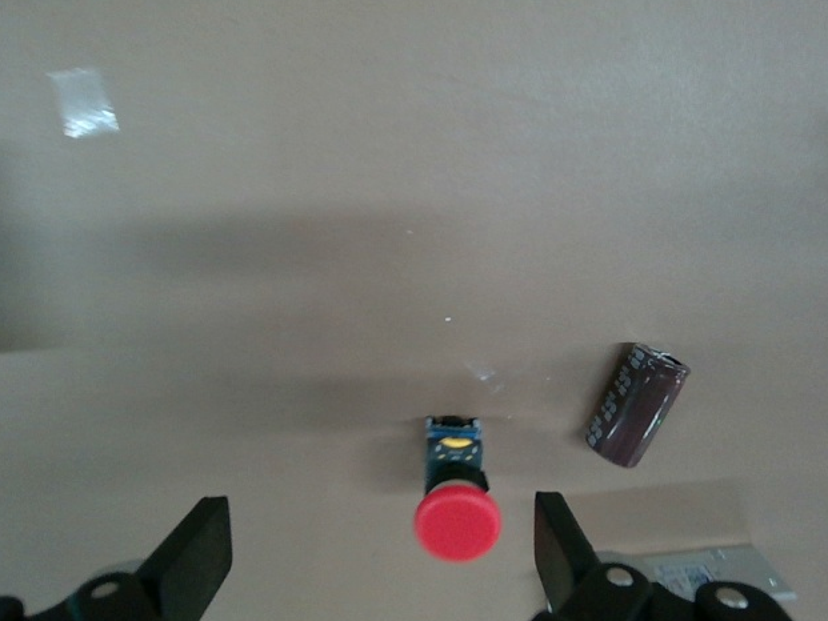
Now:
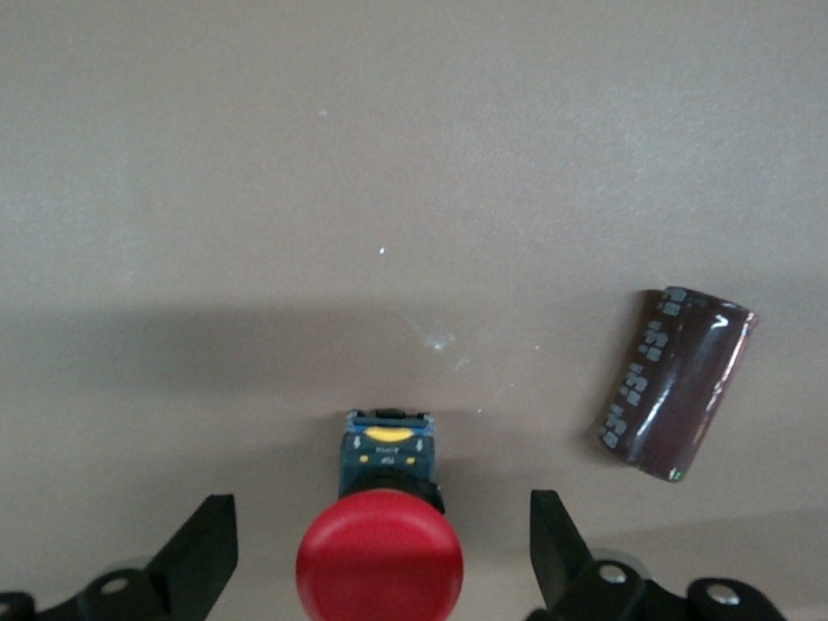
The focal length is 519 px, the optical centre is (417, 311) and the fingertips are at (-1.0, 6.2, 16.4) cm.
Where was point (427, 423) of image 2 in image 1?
[476, 429]
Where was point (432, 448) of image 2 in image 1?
[481, 448]
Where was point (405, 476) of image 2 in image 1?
[466, 469]
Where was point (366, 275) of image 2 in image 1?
[436, 333]
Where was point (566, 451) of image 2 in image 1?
[564, 442]
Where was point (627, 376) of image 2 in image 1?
[606, 399]
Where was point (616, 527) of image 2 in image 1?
[593, 488]
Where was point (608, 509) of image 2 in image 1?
[589, 479]
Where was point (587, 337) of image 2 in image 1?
[581, 372]
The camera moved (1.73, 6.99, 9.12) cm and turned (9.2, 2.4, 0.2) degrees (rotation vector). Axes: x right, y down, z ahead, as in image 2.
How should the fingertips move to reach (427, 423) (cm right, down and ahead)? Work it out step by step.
Same point in image 1: (476, 429)
Lens distortion: small
With the camera's turn undone = (476, 429) rotated by (-9.2, -2.4, -0.2) degrees = (457, 520)
Disparity in y = 520 - 423 = 97 px
Pixels from centre = 520 - 311 = 209 px
Depth = (focal length · move down - pixels from centre · move ahead) / disparity = (519 · 6.99 - 209 · 9.12) / 97 = (3627.81 - 1906.08) / 97 = 1721.73 / 97 = 17.7 cm
Right of the camera = (x - centre x) · depth / focal length = (427 - 417) · 17.7 / 519 = 0.3 cm
Down from the camera = (y - centre y) · depth / focal length = (423 - 311) · 17.7 / 519 = 3.8 cm
From the fingertips = (right, down, depth) - fingertips = (0.3, 3.8, 17.7) - (-1.0, 6.2, 16.4) = (1.3, -2.4, 1.3) cm
Between the fingers? no
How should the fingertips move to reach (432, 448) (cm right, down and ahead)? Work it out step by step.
Same point in image 1: (481, 448)
Lens distortion: small
With the camera's turn undone = (481, 448) rotated by (-9.2, -2.4, -0.2) degrees = (463, 541)
Disparity in y = 541 - 448 = 93 px
Pixels from centre = 541 - 311 = 230 px
Depth = (focal length · move down - pixels from centre · move ahead) / disparity = (519 · 6.99 - 230 · 9.12) / 93 = (3627.81 - 2097.6) / 93 = 1530.21 / 93 = 16.5 cm
Right of the camera = (x - centre x) · depth / focal length = (432 - 417) · 16.5 / 519 = 0.5 cm
Down from the camera = (y - centre y) · depth / focal length = (448 - 311) · 16.5 / 519 = 4.4 cm
From the fingertips = (right, down, depth) - fingertips = (0.5, 4.4, 16.5) - (-1.0, 6.2, 16.4) = (1.5, -1.8, 0.1) cm
Between the fingers? maybe
